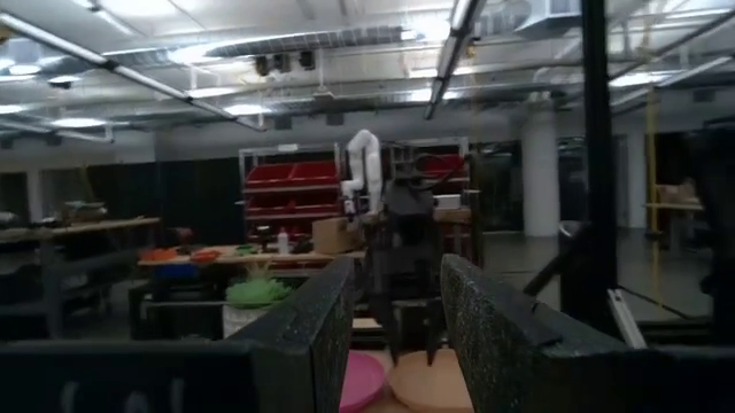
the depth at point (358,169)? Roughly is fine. About 268 cm from the camera.
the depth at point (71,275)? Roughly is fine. About 298 cm from the camera.
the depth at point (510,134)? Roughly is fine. About 484 cm from the camera.
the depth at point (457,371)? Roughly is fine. About 62 cm from the camera.
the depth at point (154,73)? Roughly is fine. About 414 cm from the camera.
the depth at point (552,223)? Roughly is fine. About 475 cm from the camera.
